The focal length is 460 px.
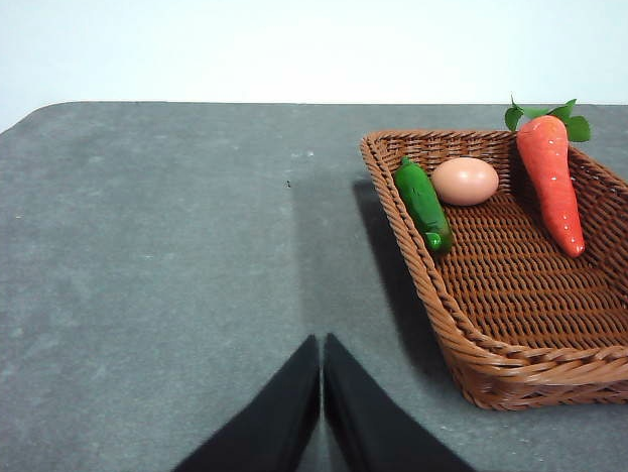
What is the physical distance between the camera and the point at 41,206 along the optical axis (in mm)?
448

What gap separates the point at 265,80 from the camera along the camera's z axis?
0.729 m

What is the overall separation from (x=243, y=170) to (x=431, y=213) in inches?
9.90

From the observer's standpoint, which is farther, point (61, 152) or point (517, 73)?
point (517, 73)

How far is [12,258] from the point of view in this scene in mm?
376

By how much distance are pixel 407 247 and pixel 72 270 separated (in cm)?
26.1

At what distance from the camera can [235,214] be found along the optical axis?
44.5cm

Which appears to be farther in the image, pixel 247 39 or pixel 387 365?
pixel 247 39

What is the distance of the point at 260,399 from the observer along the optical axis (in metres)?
0.087

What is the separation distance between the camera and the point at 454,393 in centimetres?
26.9

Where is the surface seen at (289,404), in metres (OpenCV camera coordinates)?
(-0.004, 0.031, 0.084)

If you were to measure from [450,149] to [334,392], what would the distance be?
419mm

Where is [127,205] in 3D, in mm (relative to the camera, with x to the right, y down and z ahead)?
(-183, -30, 454)

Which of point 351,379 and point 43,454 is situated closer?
point 351,379

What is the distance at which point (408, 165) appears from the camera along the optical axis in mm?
430

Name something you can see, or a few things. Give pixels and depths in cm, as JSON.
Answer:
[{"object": "green cucumber", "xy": [424, 205], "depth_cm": 36.8}, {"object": "pale egg", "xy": [465, 181], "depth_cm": 42.6}, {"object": "basket", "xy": [516, 297], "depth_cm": 33.2}, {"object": "carrot", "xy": [550, 181], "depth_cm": 40.1}]

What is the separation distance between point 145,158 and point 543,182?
43.2 cm

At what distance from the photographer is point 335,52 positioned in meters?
0.714
